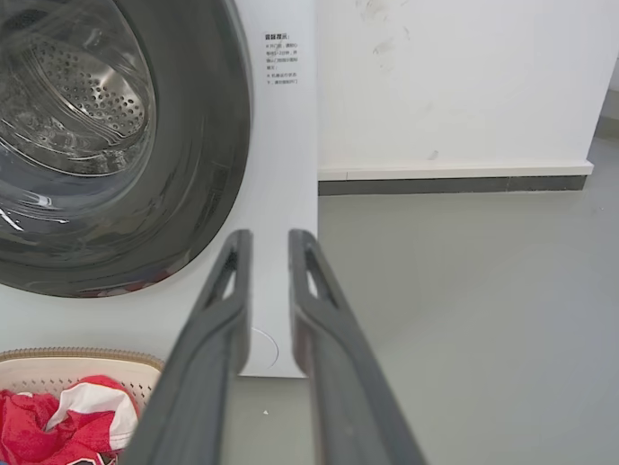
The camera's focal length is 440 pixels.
- Checking: how far is the spot at pixel (609, 145) from my camera right now?
a. 1.377 metres b. 2.998 metres
- a.
- I need to know which of the spot at pixel (237, 83) and the spot at pixel (119, 45) is farther from the camera.
a. the spot at pixel (119, 45) b. the spot at pixel (237, 83)
- a.
- The spot at pixel (363, 219) and the spot at pixel (386, 3): which is further from the camera?
a. the spot at pixel (363, 219) b. the spot at pixel (386, 3)
- a.
